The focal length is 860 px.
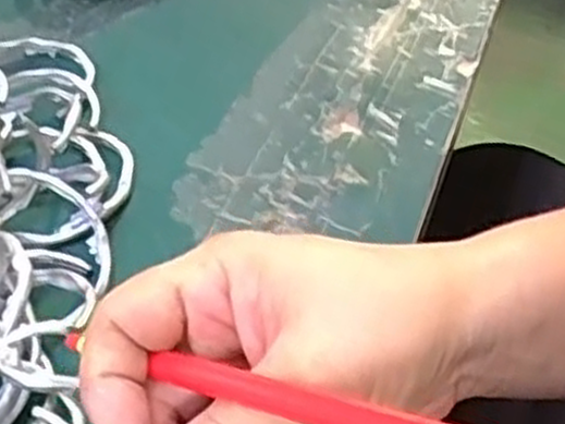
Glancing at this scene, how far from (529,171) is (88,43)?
0.307 m

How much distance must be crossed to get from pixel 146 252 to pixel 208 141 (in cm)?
6.1

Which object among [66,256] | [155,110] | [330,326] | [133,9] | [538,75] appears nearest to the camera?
[330,326]

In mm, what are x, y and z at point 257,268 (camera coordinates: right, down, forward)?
(-7, 16, 242)

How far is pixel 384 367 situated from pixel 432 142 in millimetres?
163

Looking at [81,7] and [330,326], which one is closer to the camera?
[330,326]

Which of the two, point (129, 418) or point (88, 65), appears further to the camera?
point (88, 65)

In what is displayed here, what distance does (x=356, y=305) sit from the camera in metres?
0.236

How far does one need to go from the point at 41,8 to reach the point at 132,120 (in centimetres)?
9.8

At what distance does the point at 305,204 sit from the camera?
35.7cm

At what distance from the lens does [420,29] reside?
1.337 feet

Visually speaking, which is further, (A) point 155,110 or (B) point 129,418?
(A) point 155,110

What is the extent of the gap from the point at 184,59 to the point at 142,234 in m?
0.100

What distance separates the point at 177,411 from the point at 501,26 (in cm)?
125.4

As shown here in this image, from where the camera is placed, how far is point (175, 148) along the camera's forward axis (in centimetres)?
38.1

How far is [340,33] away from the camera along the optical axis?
40.9cm

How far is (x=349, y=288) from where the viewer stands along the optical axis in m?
0.240

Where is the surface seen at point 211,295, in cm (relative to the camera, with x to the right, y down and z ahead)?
(-2.0, 2.3, 24.3)

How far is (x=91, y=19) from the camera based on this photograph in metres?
0.432

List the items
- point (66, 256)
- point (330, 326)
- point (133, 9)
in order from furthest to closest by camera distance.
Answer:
point (133, 9) → point (66, 256) → point (330, 326)

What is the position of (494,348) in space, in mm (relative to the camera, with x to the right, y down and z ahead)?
(63, 40, 252)

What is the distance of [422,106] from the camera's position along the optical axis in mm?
382

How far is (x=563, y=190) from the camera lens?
1.863ft
